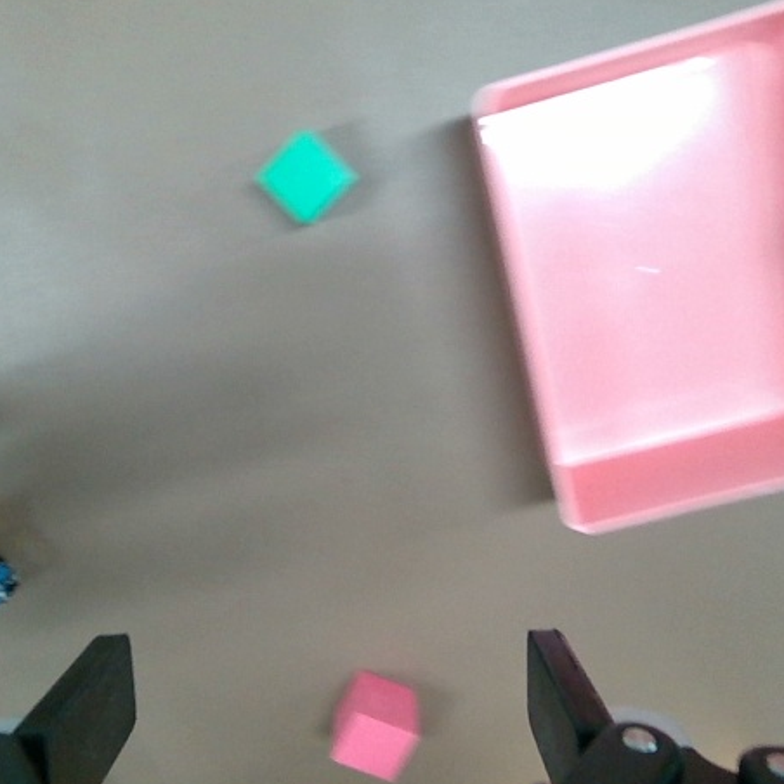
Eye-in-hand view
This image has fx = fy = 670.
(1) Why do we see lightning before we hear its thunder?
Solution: Light travels much faster through air than sound does.
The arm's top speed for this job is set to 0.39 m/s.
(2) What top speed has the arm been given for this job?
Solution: The arm's top speed is set to 0.39 m/s.
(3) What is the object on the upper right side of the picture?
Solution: A pink plastic tray
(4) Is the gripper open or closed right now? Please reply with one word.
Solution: Open
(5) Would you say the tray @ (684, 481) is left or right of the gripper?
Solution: right
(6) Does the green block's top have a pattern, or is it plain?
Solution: Plain, no pattern
